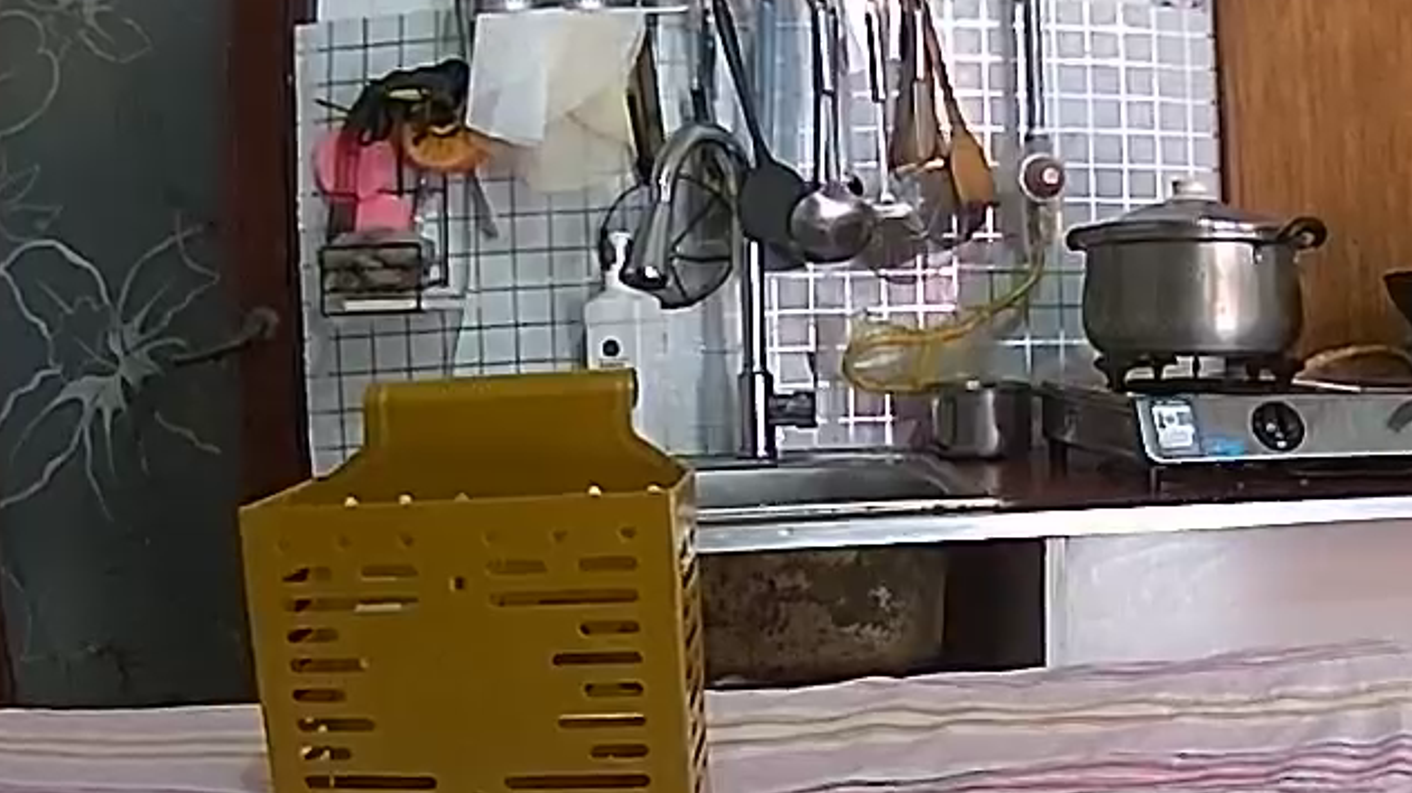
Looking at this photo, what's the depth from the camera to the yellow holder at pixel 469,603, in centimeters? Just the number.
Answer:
44.2
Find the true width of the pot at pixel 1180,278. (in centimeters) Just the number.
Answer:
23.5
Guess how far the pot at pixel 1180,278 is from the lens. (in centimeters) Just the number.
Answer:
138.6
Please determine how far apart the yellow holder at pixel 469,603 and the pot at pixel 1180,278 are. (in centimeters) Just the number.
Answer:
109.7
